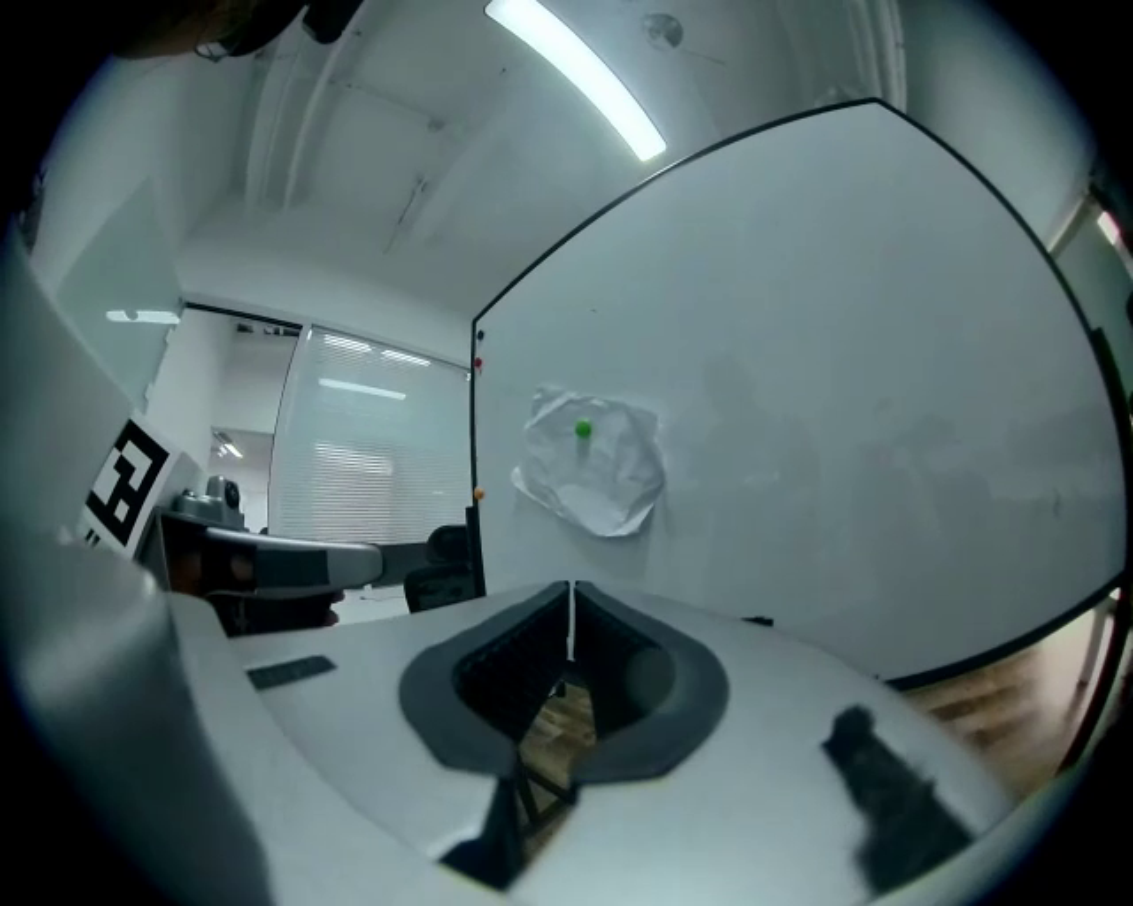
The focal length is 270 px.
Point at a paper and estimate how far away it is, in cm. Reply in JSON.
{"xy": [590, 462], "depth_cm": 42.7}
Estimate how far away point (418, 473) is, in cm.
177.7
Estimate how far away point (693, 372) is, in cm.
33.6
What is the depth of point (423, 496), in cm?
176.3
